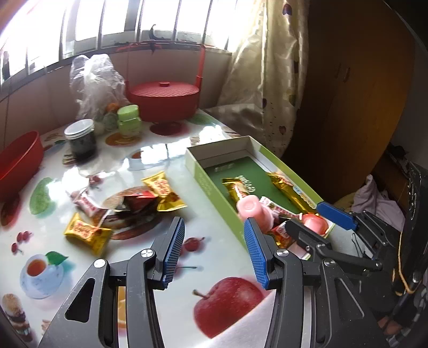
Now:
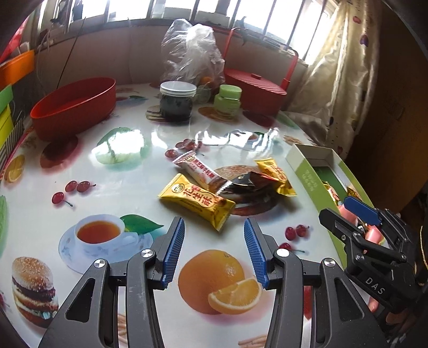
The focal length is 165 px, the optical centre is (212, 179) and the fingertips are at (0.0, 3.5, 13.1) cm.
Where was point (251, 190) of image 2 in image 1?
[133, 212]
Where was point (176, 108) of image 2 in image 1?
[81, 146]
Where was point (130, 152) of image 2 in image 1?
[50, 200]
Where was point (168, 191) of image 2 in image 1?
[67, 229]
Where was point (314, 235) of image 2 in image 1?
[212, 247]
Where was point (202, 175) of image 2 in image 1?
[88, 210]
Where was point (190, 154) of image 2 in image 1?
[81, 192]
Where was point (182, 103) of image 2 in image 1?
[84, 141]
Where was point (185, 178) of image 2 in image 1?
[77, 215]
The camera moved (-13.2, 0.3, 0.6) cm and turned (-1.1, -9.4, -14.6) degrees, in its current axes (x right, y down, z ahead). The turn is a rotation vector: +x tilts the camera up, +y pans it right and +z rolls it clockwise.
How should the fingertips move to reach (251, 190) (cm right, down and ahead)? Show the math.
Match in image 1: (133, 212)
Lens distortion: too large to triangulate
Estimated depth ≈ 21.2 cm
Right of the camera = (x - centre x) · depth / focal length = (251 - 212) · 21.2 / 165 = 5.0 cm
Down from the camera = (y - centre y) · depth / focal length = (190 - 179) · 21.2 / 165 = 1.4 cm
From the fingertips = (right, down, depth) - fingertips = (5.0, 1.4, 21.2) - (0.0, 3.5, 13.1) = (5.0, -2.1, 8.1) cm
Between the fingers? no
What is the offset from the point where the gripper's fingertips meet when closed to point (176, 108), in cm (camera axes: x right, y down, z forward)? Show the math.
Match in image 1: (81, 146)
Lens distortion: too large to triangulate
Estimated depth ≈ 28.4 cm
Right of the camera ≈ -6.8 cm
Down from the camera ≈ -13.5 cm
From the fingertips = (right, down, depth) - fingertips = (-6.8, -13.5, 28.4) - (0.0, 3.5, 13.1) = (-6.8, -17.0, 15.3) cm
Between the fingers? no
